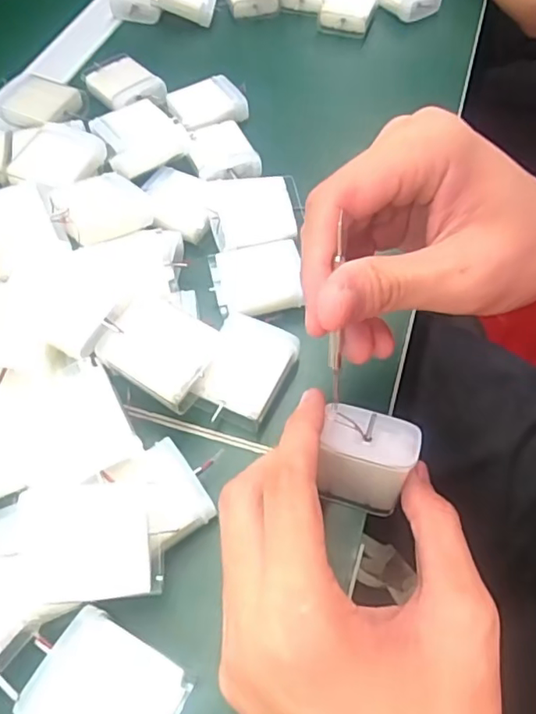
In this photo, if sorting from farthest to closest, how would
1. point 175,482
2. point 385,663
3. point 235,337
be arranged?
point 235,337 > point 175,482 > point 385,663

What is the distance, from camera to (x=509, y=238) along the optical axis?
0.203 meters

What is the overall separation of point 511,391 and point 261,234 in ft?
0.725

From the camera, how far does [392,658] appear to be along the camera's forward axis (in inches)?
7.22

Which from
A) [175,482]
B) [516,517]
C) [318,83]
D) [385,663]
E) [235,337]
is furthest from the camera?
[318,83]

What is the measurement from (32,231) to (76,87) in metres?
0.186

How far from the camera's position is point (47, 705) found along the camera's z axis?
0.218 m

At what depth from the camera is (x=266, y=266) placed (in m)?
0.325

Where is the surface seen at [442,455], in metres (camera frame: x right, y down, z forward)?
(0.126, 0.069, 0.413)

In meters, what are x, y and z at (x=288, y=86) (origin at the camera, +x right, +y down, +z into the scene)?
(0.017, -0.213, 0.437)

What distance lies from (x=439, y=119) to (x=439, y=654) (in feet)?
0.591

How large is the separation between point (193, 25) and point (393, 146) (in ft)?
1.231

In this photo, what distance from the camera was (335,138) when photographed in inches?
16.72

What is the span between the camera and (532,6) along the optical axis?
0.469 m

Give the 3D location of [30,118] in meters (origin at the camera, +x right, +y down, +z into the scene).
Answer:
(-0.167, -0.171, 0.406)

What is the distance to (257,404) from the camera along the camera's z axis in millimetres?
289

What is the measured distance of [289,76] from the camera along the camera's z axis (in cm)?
44.4

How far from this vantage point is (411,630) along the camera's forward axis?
0.628 feet

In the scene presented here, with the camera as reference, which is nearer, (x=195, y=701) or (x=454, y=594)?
(x=454, y=594)

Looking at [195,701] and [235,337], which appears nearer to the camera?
[195,701]

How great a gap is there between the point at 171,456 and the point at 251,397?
4.9 cm

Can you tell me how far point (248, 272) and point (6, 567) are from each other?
18.2 cm

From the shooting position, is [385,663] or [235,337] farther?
[235,337]
